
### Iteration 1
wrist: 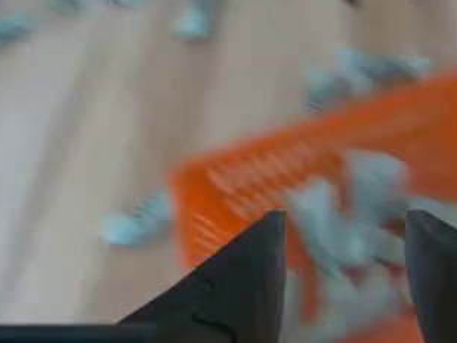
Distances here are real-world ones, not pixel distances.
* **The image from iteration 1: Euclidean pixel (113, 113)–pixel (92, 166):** 4.1 centimeters

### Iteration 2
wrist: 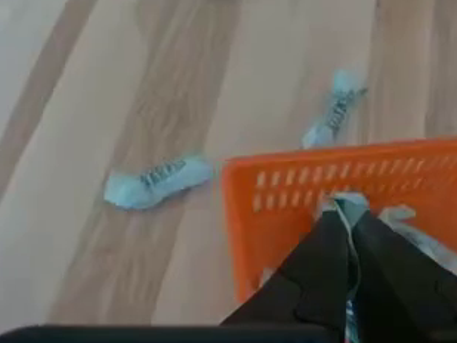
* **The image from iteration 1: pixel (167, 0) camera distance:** 37.8 centimeters
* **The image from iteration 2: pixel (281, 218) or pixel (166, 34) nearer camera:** pixel (281, 218)
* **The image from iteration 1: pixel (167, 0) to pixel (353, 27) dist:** 15.1 centimeters
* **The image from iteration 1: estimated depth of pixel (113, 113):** 33.2 centimeters
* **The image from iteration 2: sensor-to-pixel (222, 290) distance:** 25.0 centimeters
